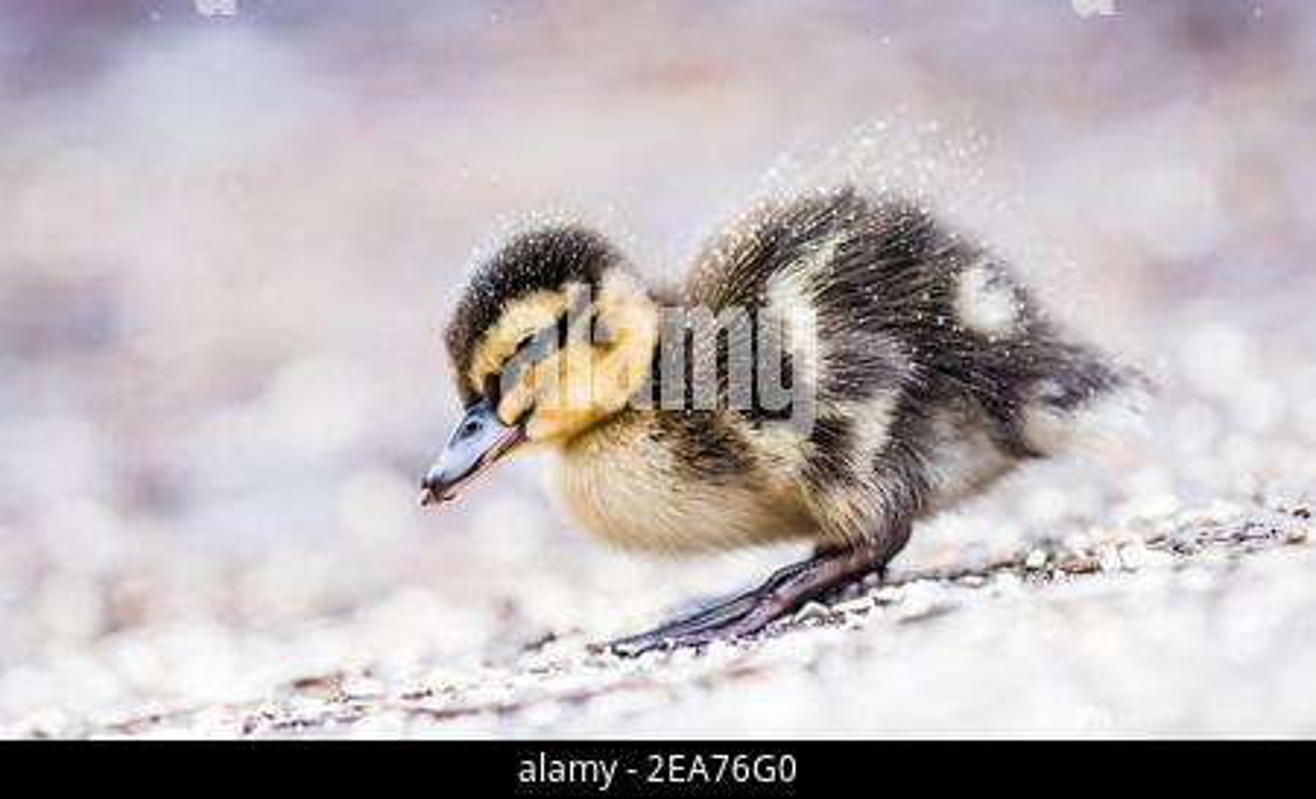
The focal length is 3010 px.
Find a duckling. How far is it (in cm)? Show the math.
Position in the image: (744, 440)
Endpoints: (463, 399), (1141, 381)
Span in pixels = √((1141 - 463)² + (399 - 381)²) = 678 px
Real span ≈ 9.9 cm
Depth = focal length · real span / span in pixels = 3010 · 9.9 / 678 = 44.0 cm
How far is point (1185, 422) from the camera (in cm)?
51.5
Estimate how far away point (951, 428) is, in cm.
44.5
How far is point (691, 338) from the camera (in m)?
0.438
